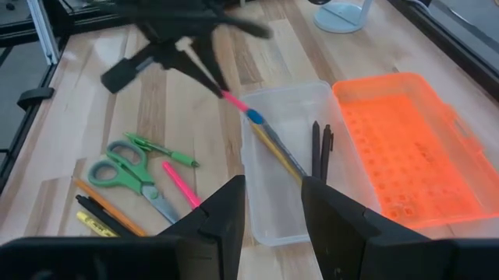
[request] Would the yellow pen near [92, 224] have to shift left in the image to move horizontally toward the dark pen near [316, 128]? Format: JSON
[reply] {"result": "no"}
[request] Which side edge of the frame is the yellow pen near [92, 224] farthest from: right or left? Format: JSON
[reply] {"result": "right"}
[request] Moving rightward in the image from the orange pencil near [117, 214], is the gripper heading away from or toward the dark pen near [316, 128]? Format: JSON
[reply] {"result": "toward"}
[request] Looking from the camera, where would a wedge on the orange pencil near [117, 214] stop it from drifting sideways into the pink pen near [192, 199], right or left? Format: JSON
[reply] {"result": "right"}
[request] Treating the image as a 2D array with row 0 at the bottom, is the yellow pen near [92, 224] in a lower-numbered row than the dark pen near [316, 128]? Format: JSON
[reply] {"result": "yes"}
